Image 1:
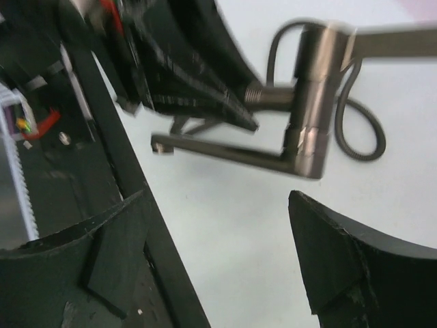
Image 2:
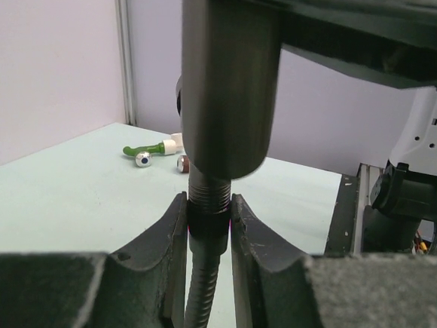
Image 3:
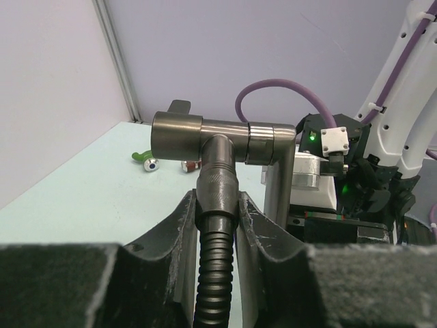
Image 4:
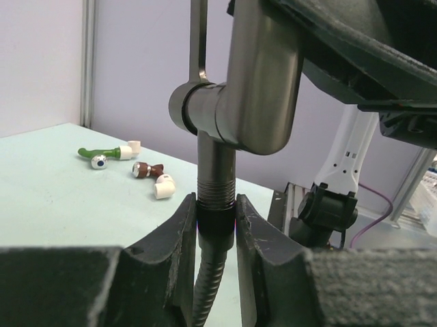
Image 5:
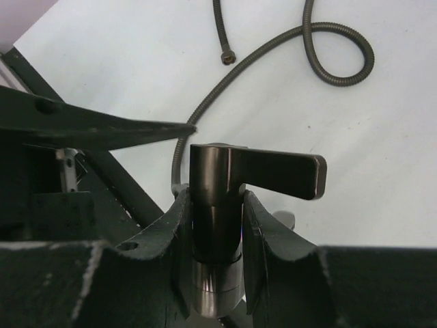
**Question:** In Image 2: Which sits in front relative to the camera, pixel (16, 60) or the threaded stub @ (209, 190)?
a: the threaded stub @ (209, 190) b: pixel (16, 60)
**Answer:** a: the threaded stub @ (209, 190)

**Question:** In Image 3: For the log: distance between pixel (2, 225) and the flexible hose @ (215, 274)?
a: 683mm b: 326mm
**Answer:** a: 683mm

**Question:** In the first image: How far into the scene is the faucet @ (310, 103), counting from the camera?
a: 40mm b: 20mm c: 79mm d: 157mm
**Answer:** d: 157mm

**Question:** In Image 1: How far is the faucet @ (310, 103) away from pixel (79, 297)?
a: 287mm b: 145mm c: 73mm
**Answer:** b: 145mm

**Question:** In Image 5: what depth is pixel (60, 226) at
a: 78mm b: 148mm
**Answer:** b: 148mm

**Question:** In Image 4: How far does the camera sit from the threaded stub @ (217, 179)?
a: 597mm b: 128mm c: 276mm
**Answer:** b: 128mm

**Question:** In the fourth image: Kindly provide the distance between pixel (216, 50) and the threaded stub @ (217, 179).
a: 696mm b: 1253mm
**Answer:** a: 696mm

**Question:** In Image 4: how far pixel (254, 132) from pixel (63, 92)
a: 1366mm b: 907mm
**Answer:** b: 907mm

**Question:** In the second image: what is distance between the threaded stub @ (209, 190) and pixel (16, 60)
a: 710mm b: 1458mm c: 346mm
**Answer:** a: 710mm

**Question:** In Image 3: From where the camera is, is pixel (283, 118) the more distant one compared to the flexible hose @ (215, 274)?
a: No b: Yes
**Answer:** b: Yes

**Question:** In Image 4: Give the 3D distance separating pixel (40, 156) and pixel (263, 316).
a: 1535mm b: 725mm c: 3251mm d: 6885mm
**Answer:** b: 725mm

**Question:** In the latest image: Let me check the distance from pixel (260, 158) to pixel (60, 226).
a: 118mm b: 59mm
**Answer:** a: 118mm

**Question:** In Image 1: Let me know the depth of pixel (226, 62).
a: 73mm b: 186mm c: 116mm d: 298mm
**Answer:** b: 186mm

